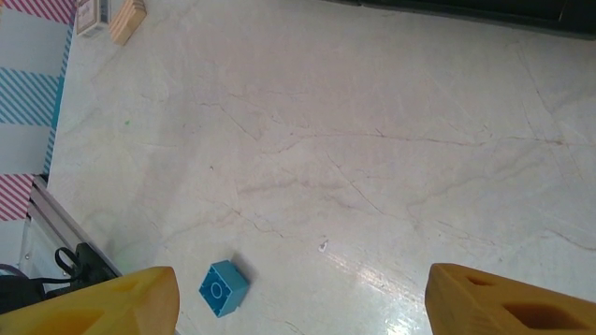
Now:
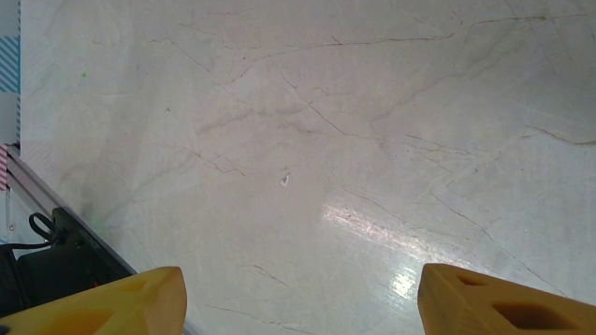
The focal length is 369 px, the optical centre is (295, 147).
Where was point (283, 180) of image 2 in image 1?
[321, 246]
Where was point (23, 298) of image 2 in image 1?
out of view
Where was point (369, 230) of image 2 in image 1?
[400, 301]
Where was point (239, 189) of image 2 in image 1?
[276, 249]
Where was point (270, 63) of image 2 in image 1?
[317, 142]
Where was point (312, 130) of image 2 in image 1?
[352, 206]
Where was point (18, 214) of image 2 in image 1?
[36, 244]
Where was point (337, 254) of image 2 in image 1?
[368, 319]
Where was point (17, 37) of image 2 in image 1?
[59, 77]
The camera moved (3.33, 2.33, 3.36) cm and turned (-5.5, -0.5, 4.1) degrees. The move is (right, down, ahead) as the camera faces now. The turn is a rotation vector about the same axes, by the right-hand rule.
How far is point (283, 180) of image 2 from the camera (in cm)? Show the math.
In image 1: (321, 246)
Lens distortion: small
Without the rotation = (321, 246) rotated by (5.5, 0.5, -4.1) degrees = (329, 207)
Disparity in x = 329 - 283 = 46 px
Pixels from centre = 329 - 295 = 34 px
Depth = (focal length · move right - pixels from centre · move ahead) / disparity = (369 · 3.33 - 34 · 3.36) / 46 = (1228.77 - 114.24) / 46 = 1114.53 / 46 = 24.2 cm
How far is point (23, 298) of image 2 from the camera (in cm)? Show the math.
In image 1: out of view, so can't triangulate
Depth by eye ≈ 35.0 cm
